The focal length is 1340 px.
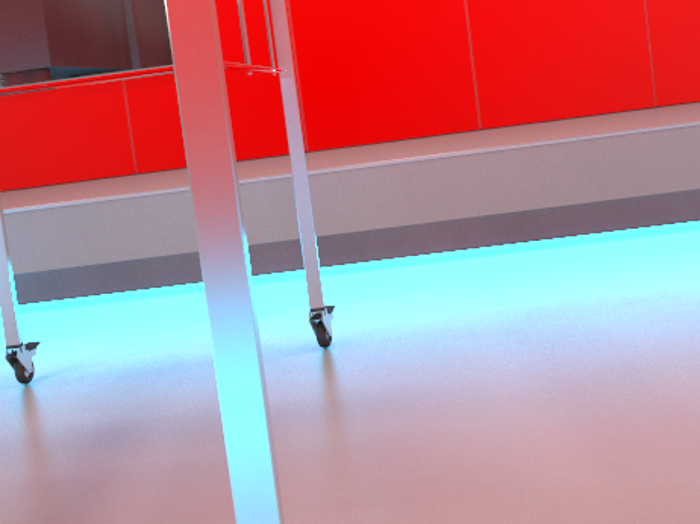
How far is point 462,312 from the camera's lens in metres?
2.49

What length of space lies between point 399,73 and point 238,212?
316 cm

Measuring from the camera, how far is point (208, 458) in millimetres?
1716

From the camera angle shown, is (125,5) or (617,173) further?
(617,173)

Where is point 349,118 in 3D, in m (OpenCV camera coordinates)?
(0.00, -0.41, 3.85)

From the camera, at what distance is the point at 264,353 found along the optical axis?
2.33 metres

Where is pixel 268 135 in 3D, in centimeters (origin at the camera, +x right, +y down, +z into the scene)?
(-23, -36, 385)

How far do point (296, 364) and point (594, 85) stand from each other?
6.32 ft

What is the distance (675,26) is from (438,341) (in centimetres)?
192

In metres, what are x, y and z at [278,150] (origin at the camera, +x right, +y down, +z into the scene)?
(-0.21, -0.32, 3.86)

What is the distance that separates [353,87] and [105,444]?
2.15m

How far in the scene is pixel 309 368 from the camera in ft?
7.11

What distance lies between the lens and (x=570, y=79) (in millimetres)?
3841

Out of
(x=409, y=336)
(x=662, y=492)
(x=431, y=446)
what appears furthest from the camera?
(x=409, y=336)

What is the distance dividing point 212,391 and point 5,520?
22.6 inches

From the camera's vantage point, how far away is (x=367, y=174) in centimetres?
307

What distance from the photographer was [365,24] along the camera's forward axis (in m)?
3.81

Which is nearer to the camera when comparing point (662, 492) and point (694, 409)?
point (662, 492)

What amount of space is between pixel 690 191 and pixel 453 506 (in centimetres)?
204

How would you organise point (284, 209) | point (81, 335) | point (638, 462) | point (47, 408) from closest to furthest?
point (638, 462), point (47, 408), point (81, 335), point (284, 209)

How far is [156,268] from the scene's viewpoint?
329 centimetres

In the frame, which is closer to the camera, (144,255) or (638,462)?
(638,462)

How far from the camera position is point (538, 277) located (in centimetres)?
276
